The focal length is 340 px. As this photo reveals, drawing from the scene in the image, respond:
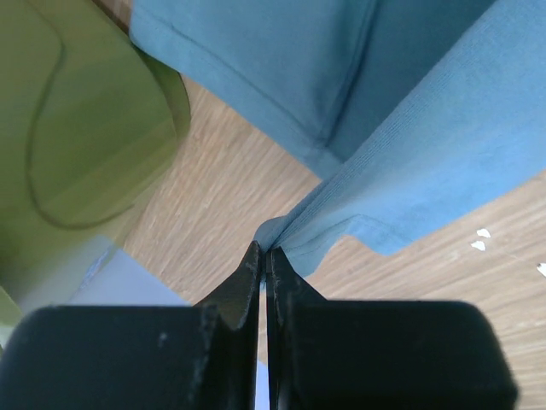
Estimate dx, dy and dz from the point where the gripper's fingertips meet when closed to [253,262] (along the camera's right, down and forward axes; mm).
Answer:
(-4, 1, -34)

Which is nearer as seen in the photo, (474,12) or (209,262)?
(474,12)

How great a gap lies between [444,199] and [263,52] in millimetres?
135

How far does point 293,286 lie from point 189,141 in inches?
7.97

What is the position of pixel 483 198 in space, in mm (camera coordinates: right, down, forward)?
(118, -5, 187)

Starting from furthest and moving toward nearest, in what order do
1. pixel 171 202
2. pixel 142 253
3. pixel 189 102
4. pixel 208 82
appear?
pixel 142 253
pixel 171 202
pixel 189 102
pixel 208 82

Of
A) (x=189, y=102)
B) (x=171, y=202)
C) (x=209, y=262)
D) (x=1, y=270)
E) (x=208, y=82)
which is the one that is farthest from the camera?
(x=209, y=262)

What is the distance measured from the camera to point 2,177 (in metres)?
0.133

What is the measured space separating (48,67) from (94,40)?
37mm

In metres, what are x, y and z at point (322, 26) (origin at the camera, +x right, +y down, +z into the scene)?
(0.025, -0.093, 0.171)

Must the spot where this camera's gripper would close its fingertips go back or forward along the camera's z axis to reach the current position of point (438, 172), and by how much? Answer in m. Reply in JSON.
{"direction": "forward", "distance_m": 0.022}

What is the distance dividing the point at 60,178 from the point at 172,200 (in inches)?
6.49

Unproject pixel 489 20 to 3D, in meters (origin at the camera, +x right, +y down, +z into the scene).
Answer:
(0.063, -0.055, 0.098)

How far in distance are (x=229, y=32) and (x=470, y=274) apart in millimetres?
220

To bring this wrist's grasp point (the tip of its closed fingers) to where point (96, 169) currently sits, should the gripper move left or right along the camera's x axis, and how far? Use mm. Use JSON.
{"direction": "left", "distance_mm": 90}

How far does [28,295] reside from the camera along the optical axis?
0.541ft

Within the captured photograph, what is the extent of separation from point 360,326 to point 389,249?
0.214 meters

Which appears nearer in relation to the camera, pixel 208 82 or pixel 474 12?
pixel 474 12

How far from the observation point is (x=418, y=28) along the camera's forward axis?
15.5 centimetres

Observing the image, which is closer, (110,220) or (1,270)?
(1,270)

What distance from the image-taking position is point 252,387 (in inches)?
2.55

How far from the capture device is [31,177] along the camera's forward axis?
0.472ft

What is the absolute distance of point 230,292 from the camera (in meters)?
0.089

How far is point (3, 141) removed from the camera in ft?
0.443

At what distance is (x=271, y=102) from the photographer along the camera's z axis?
21.0cm

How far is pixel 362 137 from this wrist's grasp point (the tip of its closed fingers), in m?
0.097

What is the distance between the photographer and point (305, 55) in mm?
186
